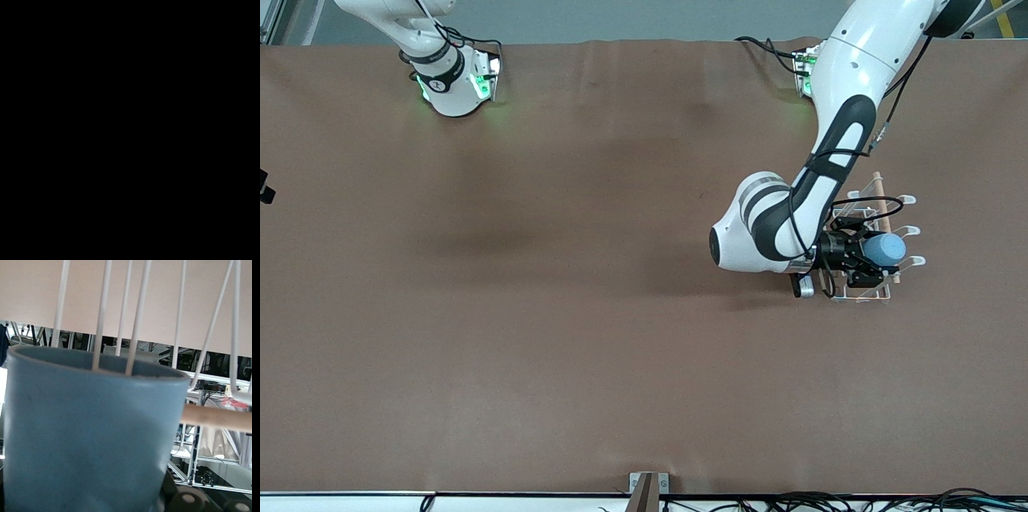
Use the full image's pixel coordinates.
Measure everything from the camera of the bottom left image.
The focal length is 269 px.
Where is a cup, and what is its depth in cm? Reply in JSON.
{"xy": [86, 448], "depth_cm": 9.3}
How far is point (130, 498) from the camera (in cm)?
10.3
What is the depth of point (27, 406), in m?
0.096
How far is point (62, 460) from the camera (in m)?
0.096
